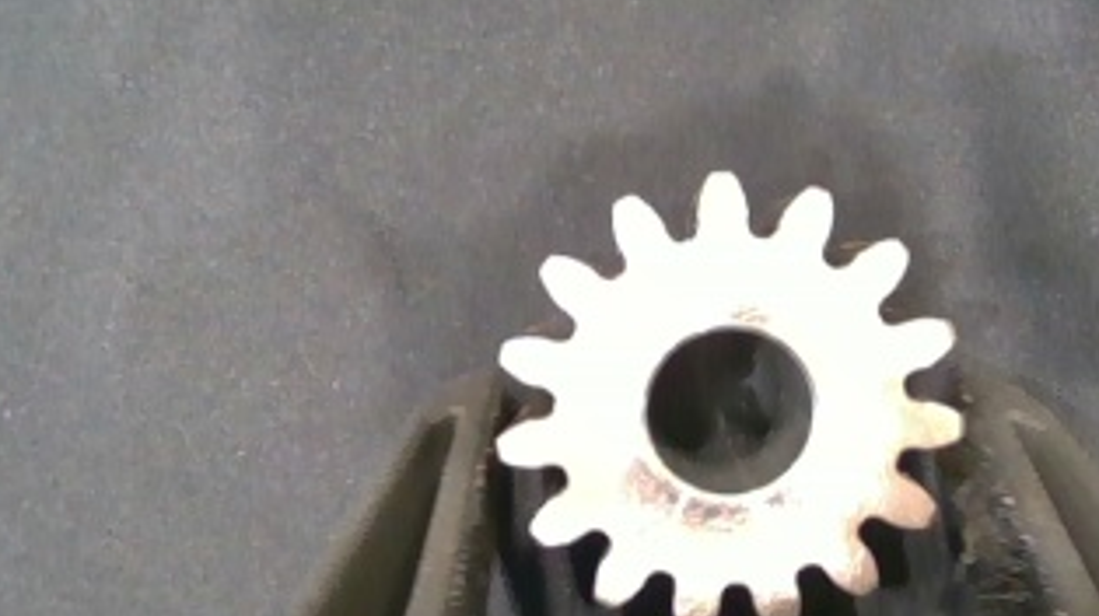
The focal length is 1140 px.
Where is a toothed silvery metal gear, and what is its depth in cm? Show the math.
Position in the image: (733, 302)
Edges: (729, 176), (729, 586)
Apparent size = 586 - 176 = 410 px
True size ≈ 3.9 cm
Depth = focal length · true size / apparent size = 1140 · 3.9 / 410 = 10.8 cm
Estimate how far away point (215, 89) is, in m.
0.12
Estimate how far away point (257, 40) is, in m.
0.12
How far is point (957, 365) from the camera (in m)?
0.13
